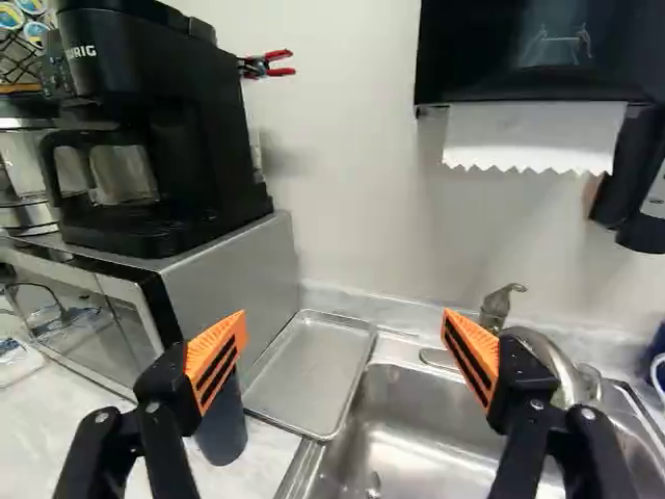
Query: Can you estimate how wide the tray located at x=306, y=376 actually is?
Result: From the image, the width of the tray located at x=306, y=376 is estimated at 8.8 inches.
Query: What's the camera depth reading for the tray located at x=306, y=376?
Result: Seen from the camera, the tray located at x=306, y=376 lies at a depth of 20.9 inches.
